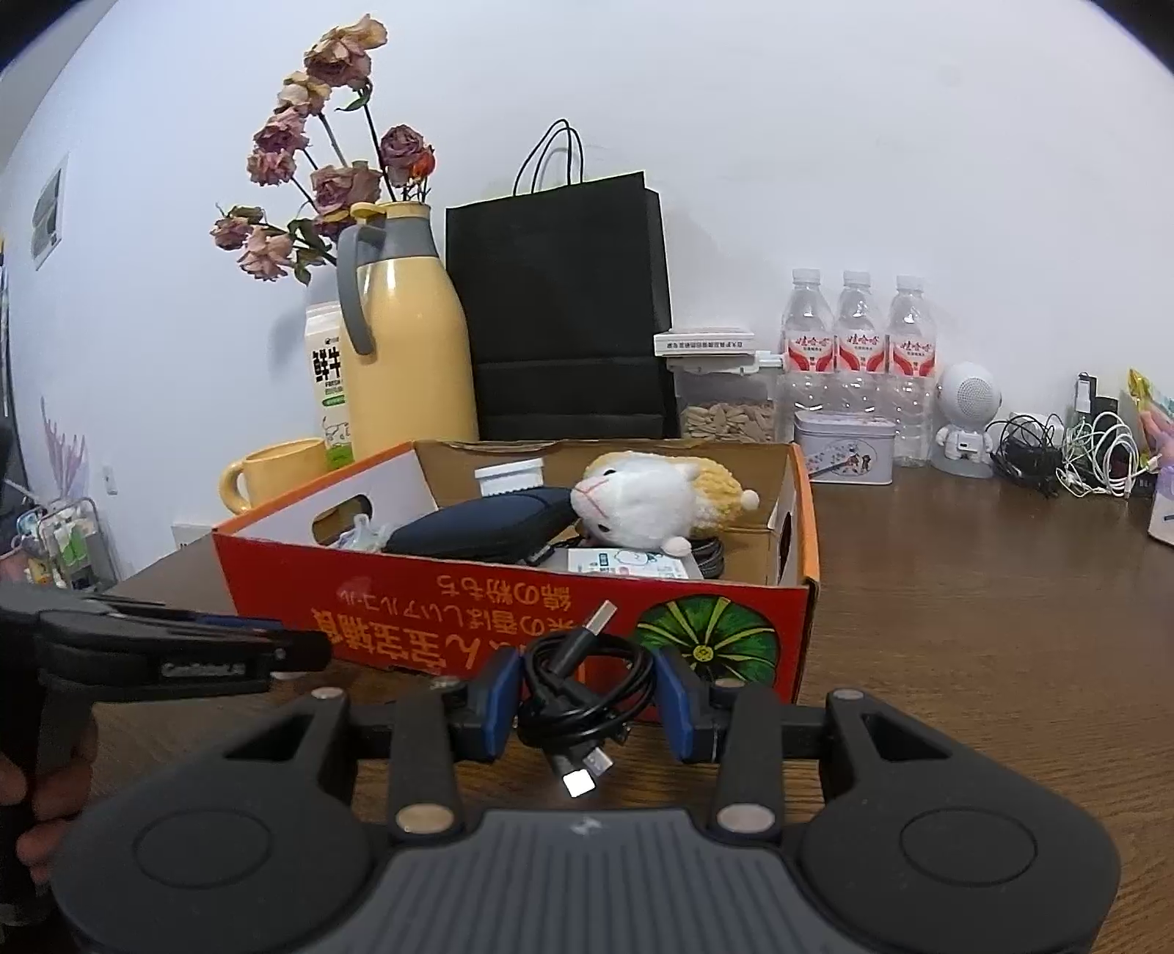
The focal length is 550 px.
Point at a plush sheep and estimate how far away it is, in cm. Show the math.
Position in the image: (637, 501)
Opposite edges: (660, 549), (668, 456)
Apparent size = √((668 - 660)² + (549 - 456)²) = 93 px
Actual size ≈ 4.7 cm
Depth = focal length · actual size / apparent size = 550 · 4.7 / 93 = 27.8 cm
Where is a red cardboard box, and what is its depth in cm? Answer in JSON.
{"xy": [385, 610], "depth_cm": 24.0}
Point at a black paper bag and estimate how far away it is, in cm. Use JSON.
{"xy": [560, 276], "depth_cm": 55.0}
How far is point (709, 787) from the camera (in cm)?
18.2
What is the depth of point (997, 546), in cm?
34.7
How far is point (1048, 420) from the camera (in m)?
0.46
